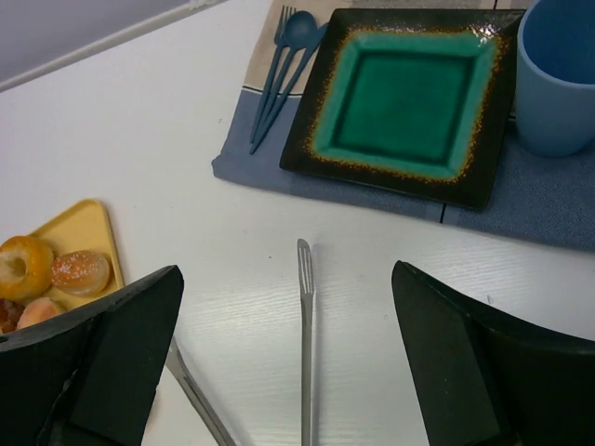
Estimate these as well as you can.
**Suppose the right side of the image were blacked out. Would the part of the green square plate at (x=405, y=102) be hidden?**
yes

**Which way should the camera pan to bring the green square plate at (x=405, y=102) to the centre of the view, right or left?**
right

